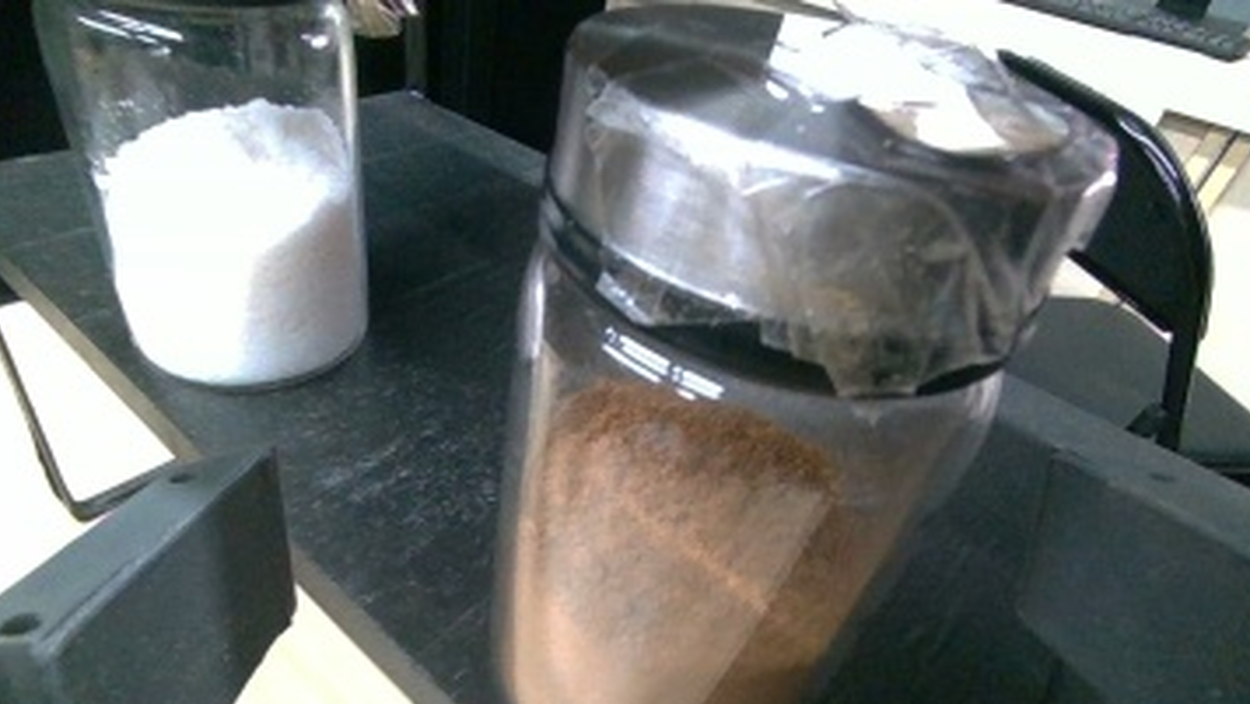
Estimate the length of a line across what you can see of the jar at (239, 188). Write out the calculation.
Real size ≈ 5.6 cm
Edges: (92, 197), (358, 181)
Apparent size = √((358 - 92)² + (197 - 181)²) = 266 px
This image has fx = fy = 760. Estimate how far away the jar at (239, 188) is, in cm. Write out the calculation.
Depth = focal length · real size / apparent size = 760 · 5.6 / 266 = 16.0 cm
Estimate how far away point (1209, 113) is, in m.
1.301
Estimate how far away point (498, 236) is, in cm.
23.5
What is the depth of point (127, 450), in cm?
33.7
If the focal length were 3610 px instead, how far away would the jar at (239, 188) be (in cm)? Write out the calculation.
Depth = focal length · real size / apparent size = 3610 · 5.6 / 266 = 76.0 cm
